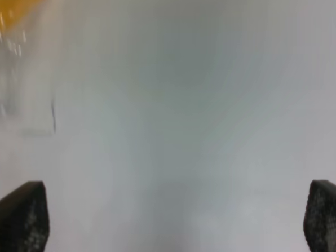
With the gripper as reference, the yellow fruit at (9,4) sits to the left.
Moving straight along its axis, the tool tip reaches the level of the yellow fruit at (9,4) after 22.7 centimetres.
